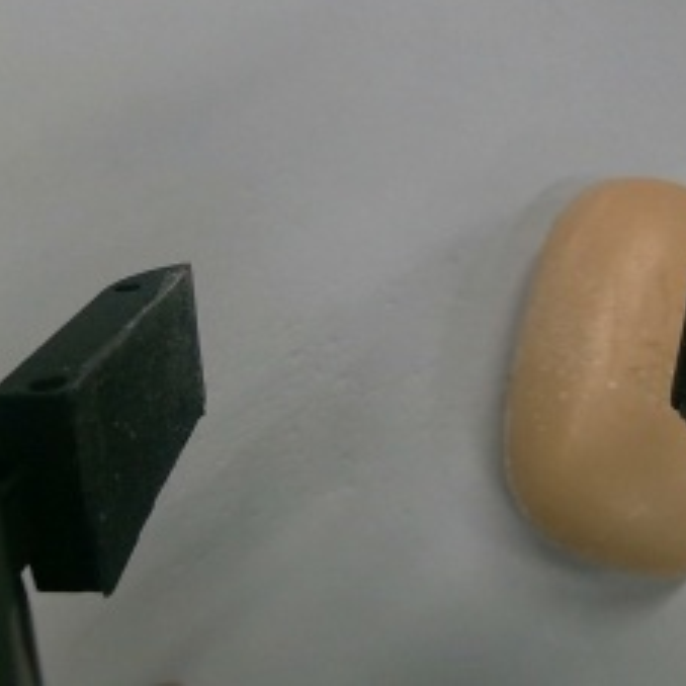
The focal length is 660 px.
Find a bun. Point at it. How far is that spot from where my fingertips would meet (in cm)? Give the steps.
Where the fingertips would meet: pixel (427, 293), depth ≈ 10.8 cm
Bun: pixel (620, 380), depth ≈ 13.6 cm
Forward = object depth - fingertip depth = 13.6 - 10.8 = 2.8 cm
Right of the fingertips ≈ 4.1 cm
Down from the fingertips ≈ 1.7 cm
Distance = √(forward² + right² + down²) = √(2.8² + 4.1² + 1.7²) = 5.2 cm
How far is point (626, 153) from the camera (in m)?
0.186
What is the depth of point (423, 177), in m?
0.176
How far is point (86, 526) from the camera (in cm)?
7.3
